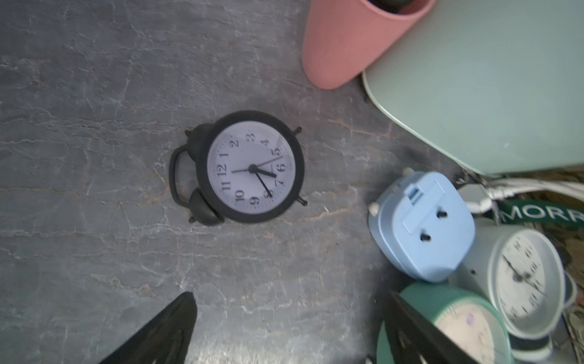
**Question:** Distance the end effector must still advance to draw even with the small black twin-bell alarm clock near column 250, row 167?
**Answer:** 9.9 cm

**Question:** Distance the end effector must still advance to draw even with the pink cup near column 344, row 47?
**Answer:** 12.1 cm

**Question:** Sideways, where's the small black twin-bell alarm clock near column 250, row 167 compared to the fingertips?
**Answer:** Left: 3.4 cm

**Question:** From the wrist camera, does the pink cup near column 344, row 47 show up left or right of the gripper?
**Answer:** Right

